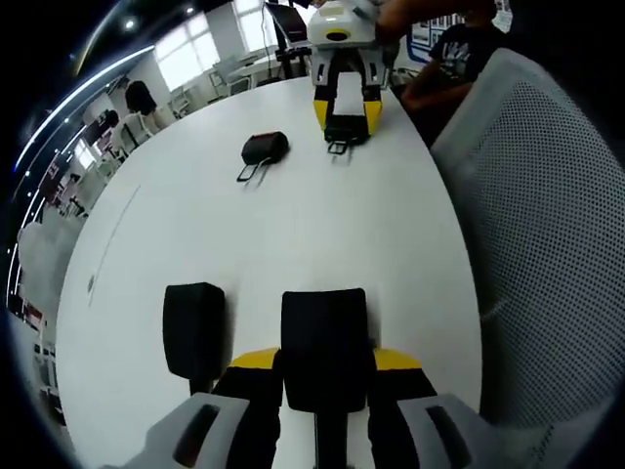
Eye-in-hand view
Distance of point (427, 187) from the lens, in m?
About 0.183 metres.

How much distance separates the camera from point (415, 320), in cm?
About 12.7 centimetres.

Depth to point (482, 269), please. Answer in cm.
About 15.2 centimetres.

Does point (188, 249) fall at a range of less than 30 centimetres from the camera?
Yes.

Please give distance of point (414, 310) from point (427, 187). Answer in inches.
About 4.9 inches.

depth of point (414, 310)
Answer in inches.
About 5.2 inches.

